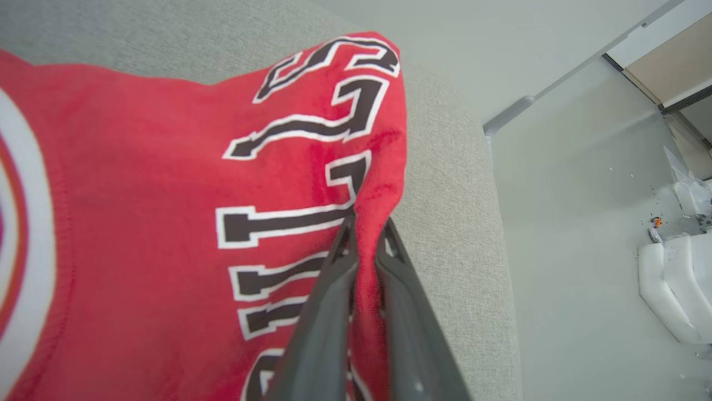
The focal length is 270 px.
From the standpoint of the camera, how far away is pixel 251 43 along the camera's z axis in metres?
0.209

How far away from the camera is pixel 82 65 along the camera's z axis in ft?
0.466

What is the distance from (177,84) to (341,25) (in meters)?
0.185

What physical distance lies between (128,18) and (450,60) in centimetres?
66.8

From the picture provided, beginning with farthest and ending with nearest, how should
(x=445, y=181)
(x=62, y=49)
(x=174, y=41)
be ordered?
(x=445, y=181) → (x=174, y=41) → (x=62, y=49)

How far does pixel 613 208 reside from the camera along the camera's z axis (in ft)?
4.466

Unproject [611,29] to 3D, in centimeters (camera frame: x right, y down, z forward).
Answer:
(56.1, -37.2, 56.7)

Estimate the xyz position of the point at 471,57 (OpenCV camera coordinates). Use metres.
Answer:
(0.282, -0.344, 0.658)

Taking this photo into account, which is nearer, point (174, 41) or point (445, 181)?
point (174, 41)

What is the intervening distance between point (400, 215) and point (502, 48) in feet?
2.077

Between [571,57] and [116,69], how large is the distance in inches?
33.84

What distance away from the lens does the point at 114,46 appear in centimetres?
15.8

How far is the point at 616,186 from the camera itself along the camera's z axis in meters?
1.434

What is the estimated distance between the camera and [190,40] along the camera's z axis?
184 mm

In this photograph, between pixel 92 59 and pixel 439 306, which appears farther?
pixel 439 306

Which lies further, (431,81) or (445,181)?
(431,81)

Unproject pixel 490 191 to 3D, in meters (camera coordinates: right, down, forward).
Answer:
(0.150, -0.009, 0.305)

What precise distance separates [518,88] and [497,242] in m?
0.650

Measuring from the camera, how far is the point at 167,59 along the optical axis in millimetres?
171

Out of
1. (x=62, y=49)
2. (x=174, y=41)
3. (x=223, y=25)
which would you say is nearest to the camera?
(x=62, y=49)

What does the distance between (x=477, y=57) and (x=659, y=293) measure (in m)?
1.259

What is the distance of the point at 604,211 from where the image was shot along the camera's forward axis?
4.305ft

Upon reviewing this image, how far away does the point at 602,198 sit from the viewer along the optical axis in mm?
1324
